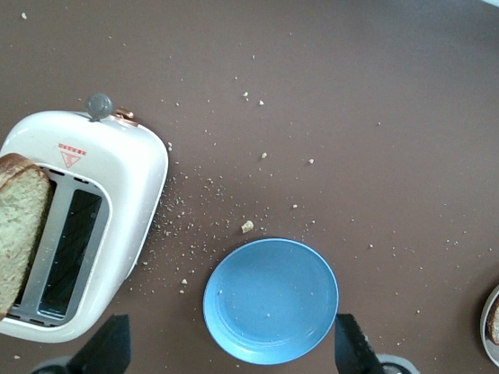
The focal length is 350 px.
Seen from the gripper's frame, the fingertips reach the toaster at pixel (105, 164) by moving 12.4 centimetres left, 7.2 centimetres up and 15.2 centimetres forward.
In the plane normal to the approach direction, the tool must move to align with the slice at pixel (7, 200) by 17.5 centimetres left and 4.7 centimetres up.
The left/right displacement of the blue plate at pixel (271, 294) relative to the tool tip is 3.3 centimetres right.
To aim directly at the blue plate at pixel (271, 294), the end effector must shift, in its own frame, down.
